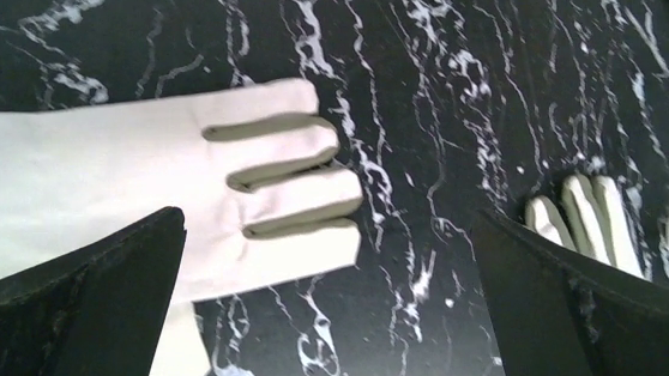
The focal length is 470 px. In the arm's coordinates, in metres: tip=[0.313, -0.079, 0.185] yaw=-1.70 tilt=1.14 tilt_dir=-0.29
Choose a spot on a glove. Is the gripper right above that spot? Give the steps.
Glove: pixel (48, 182)
Spot straight below the gripper: (248, 246)
Gap right in the image ~ -0.118 m
Gap up in the image ~ 0.034 m
Image right, in the arm's axes = (cos(yaw), sin(yaw)) = (cos(-1.70), sin(-1.70)) = (-0.129, -0.992)
Image up, in the arm's axes = (-sin(yaw), cos(yaw)) = (0.992, -0.129)
Move = gap right * image right + gap up * image up = -0.118 * (-0.129, -0.992) + 0.034 * (0.992, -0.129) = (0.049, 0.113) m
New position = tip + move = (0.313, -0.079) + (0.049, 0.113) = (0.362, 0.034) m
Length of the move = sqrt(0.049**2 + 0.113**2) = 0.123 m
Lined up (within 0.02 m)? 0.123 >= 0.02, so no
